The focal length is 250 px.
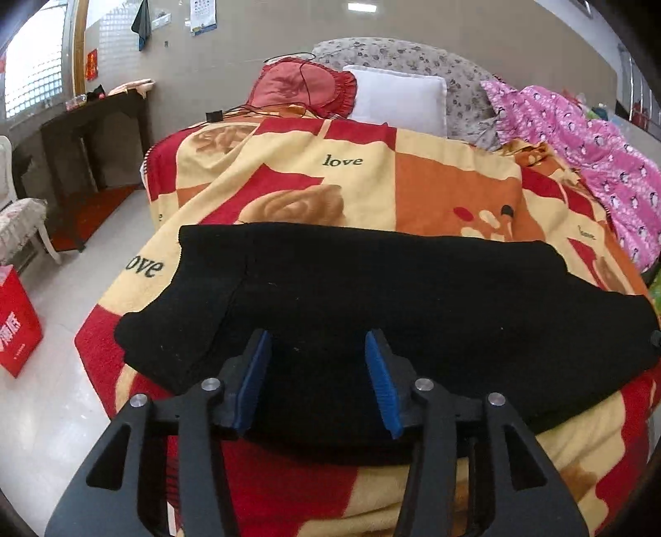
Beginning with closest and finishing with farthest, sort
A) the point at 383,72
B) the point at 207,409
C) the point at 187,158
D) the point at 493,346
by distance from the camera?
the point at 207,409
the point at 493,346
the point at 187,158
the point at 383,72

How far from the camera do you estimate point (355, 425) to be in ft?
0.295

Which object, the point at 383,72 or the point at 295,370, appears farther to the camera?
the point at 383,72

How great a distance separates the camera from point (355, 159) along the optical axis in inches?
12.27

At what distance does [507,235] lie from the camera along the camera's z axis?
208mm

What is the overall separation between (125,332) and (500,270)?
229 millimetres

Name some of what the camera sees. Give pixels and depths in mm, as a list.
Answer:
- red cushion (306,89): 745 mm
- blanket (364,186): 274 mm
- pants (372,297): 129 mm
- white pillow (399,99): 706 mm

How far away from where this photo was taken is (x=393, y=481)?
0.079m

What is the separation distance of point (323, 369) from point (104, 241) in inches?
63.99

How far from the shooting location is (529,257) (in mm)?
147

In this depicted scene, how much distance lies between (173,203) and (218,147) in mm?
157

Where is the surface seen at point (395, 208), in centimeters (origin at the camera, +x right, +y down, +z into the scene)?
(8.1, -6.4, 24.9)

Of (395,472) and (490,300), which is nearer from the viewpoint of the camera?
(395,472)

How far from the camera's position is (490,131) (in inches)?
29.85

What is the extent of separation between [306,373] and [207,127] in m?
0.715

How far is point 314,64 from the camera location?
733 mm

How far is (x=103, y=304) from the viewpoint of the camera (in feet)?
0.471

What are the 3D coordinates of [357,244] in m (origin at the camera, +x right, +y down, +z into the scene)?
(0.024, -0.015, 0.147)
